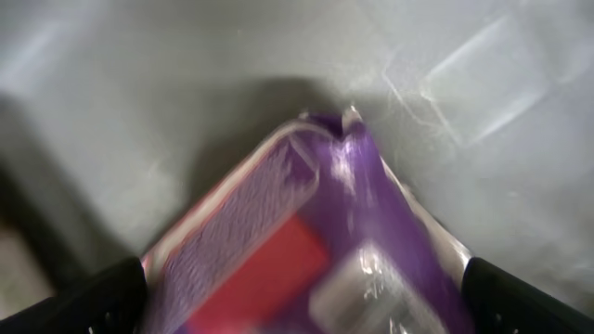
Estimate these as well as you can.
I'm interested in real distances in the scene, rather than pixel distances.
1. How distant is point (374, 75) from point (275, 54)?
3.4 centimeters
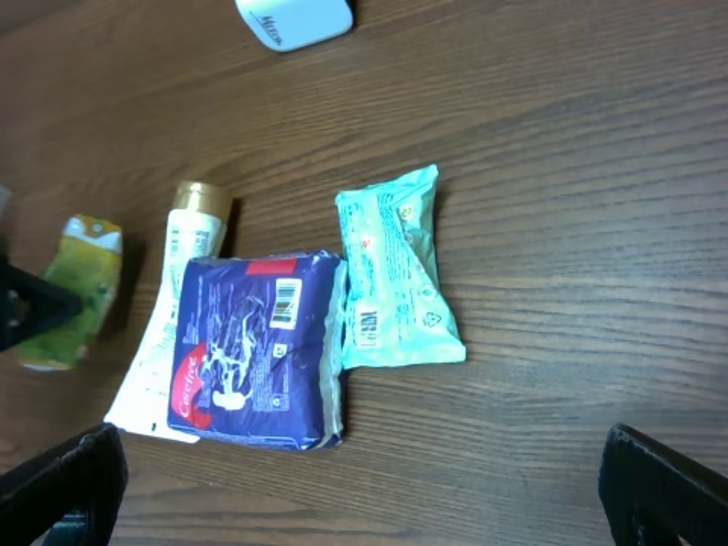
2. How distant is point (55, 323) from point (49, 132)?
32.5 centimeters
